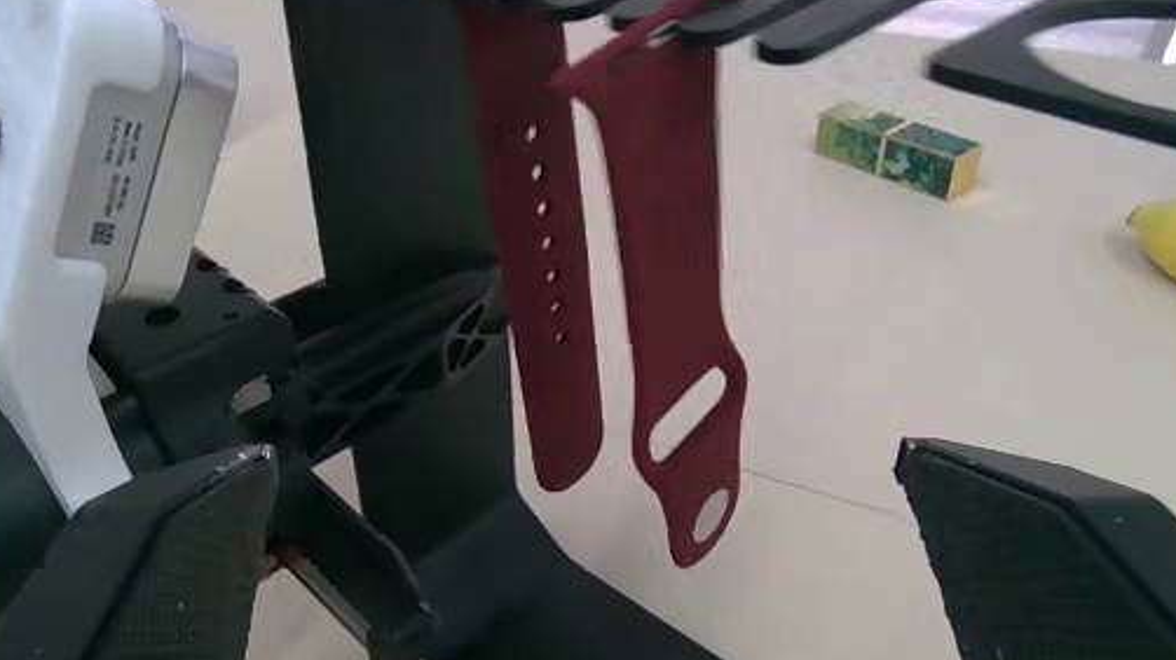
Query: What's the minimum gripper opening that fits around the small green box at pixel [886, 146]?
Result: roughly 3 cm
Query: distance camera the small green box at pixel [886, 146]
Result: Its depth is about 42 cm.
